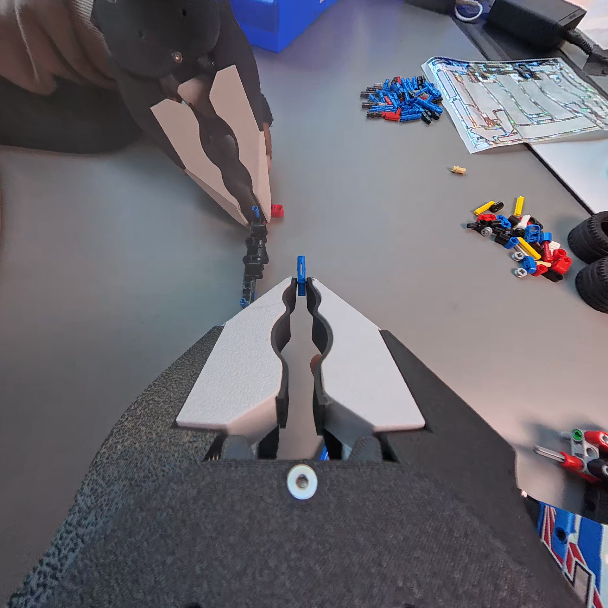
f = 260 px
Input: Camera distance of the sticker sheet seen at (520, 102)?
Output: about 0.301 metres
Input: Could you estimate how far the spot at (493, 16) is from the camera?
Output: about 0.365 metres
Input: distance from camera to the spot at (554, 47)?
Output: about 0.358 metres
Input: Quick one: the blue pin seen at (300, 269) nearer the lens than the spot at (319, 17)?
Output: yep
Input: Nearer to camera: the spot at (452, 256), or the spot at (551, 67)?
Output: the spot at (452, 256)
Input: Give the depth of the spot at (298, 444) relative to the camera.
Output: about 0.161 metres
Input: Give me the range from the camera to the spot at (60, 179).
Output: about 0.240 metres
